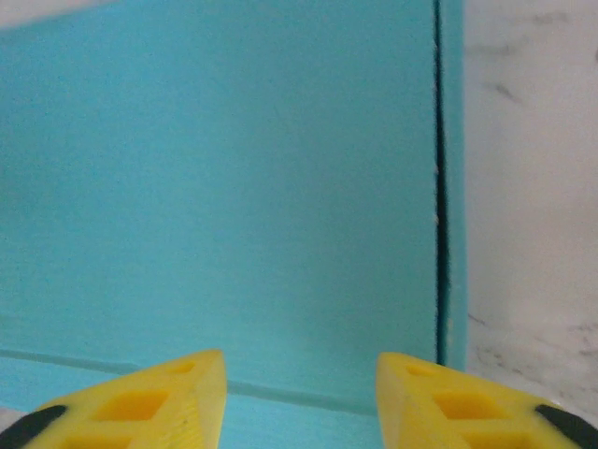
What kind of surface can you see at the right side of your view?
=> It is a pale, whitish surface with grey marbled streaks.
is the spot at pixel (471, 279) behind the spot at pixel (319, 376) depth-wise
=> No.
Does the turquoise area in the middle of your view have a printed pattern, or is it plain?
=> It looks plain, with no printed pattern that I can see.
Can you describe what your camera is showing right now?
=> I see a large, flat turquoise object with raised strips along its right and lower edges, with two yellow gripper fingers in front of it at the bottom.
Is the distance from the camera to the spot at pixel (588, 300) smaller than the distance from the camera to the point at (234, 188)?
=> Yes.
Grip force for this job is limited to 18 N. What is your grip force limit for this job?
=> My grip force limit is 18 N.
